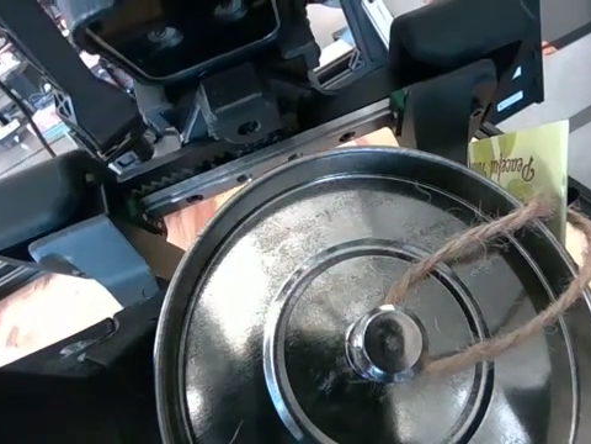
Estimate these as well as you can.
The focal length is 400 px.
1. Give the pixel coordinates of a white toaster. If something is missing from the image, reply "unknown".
unknown
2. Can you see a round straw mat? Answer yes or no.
No
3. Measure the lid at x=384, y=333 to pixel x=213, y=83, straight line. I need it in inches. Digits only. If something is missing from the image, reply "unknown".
3.5
